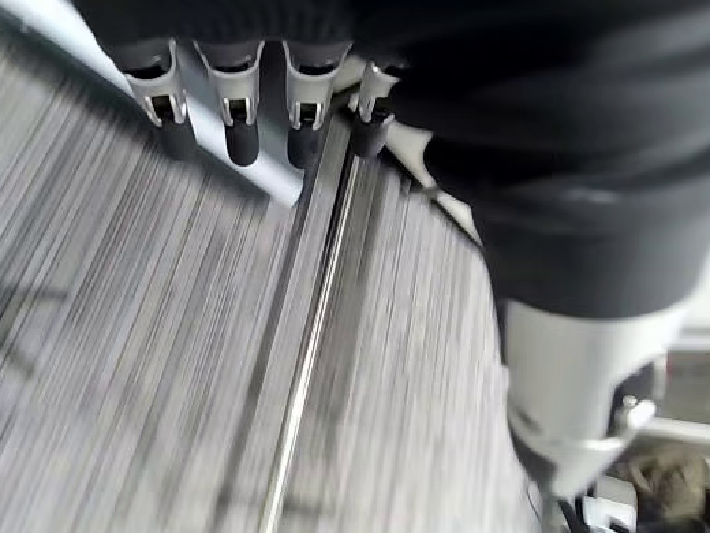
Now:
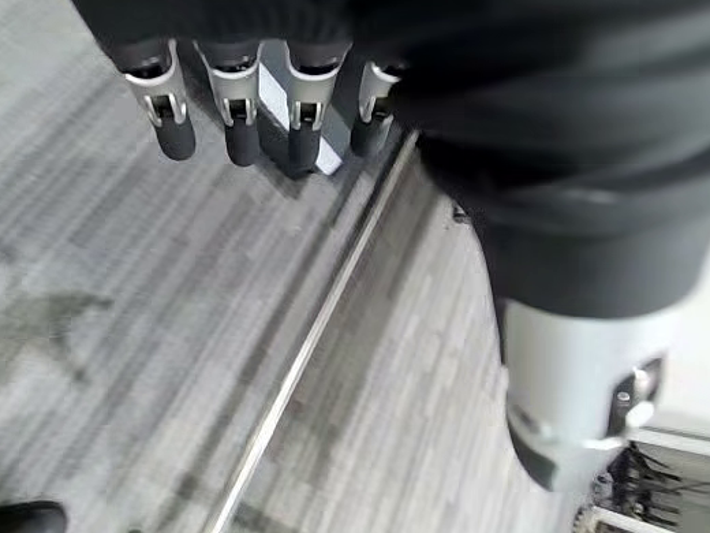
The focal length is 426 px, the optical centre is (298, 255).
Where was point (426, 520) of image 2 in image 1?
[421, 458]
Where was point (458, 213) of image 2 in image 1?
[407, 185]
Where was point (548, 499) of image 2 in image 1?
hidden
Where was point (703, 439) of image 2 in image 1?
hidden
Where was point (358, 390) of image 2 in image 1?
[348, 369]
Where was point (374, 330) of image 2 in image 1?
[353, 312]
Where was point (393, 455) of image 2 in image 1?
[386, 414]
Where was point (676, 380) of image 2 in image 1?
hidden
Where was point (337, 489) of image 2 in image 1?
[346, 457]
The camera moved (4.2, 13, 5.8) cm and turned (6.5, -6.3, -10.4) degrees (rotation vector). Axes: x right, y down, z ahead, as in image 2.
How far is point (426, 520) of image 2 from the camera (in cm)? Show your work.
Match in image 1: (421, 458)
Lens distortion: small
Corrected for the turn = (421, 458) rotated by (-6.5, 6.3, 10.4) degrees = (436, 556)
Parallax in y = 556 - 520 = 36 px
Pixels from centre = 556 - 255 = 301 px
Depth = (focal length * move down - pixels from centre * move ahead) / parallax = (426 * 13 - 301 * 5.8) / 36 = (5538 - 1745.8) / 36 = 3792.2 / 36 = 105.3 cm
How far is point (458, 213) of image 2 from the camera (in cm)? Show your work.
Match in image 1: (407, 185)
Lens distortion: small
Corrected for the turn = (407, 185) rotated by (-6.5, 6.3, 10.4) degrees = (464, 258)
Parallax in y = 258 - 213 = 45 px
Pixels from centre = 258 - 255 = 3 px
Depth = (focal length * move down - pixels from centre * move ahead) / parallax = (426 * 13 - 3 * 5.8) / 45 = (5538 - 17.4) / 45 = 5520.6 / 45 = 122.7 cm
